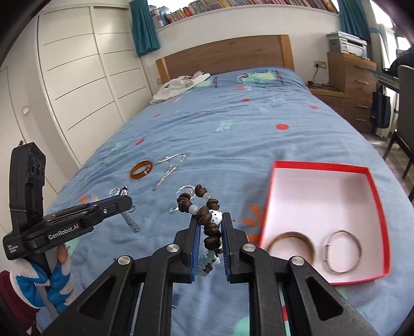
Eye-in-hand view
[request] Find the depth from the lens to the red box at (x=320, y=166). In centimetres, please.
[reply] 24.2 centimetres
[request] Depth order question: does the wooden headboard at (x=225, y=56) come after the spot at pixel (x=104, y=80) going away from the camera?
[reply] yep
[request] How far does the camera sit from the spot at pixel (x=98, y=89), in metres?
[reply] 1.070 metres
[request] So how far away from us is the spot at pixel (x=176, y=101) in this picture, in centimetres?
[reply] 113.7 centimetres
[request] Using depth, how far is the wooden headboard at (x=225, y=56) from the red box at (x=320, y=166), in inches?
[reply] 66.4 inches
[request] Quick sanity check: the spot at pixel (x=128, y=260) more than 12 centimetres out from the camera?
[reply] nope
